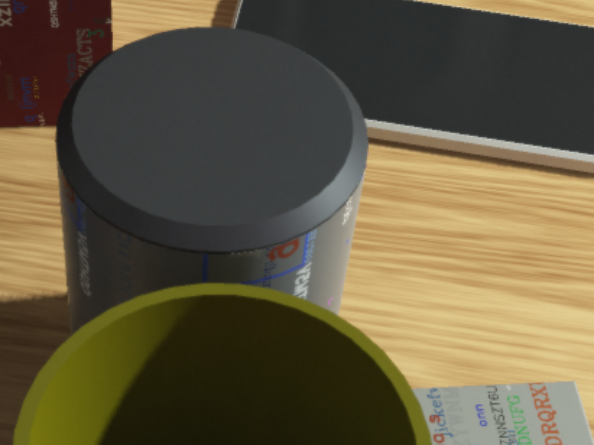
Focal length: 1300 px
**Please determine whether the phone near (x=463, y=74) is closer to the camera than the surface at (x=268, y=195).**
No

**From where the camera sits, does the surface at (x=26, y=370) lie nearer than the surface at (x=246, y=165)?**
No

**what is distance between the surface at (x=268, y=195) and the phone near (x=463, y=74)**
20.2 cm

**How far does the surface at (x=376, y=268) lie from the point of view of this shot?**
42.2 cm

